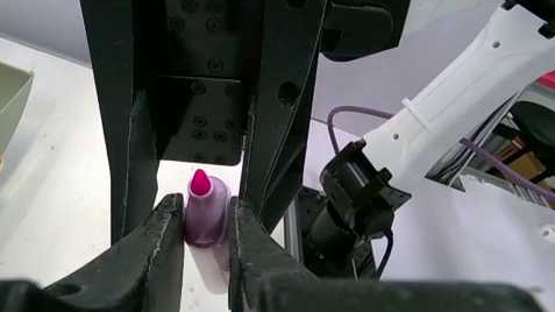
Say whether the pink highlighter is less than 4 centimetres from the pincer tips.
Yes
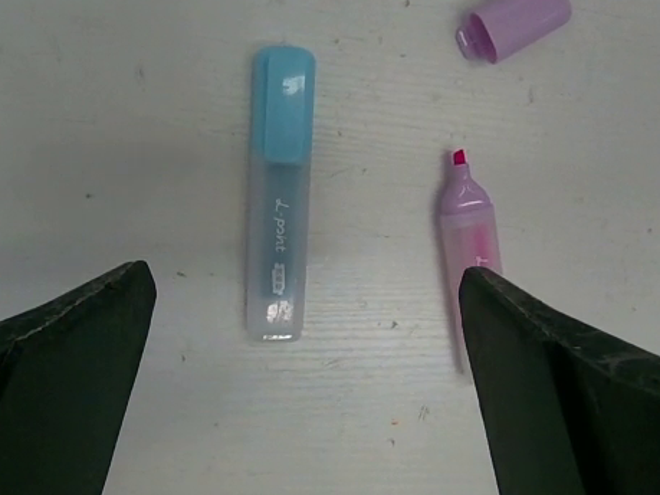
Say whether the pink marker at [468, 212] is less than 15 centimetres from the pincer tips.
Yes
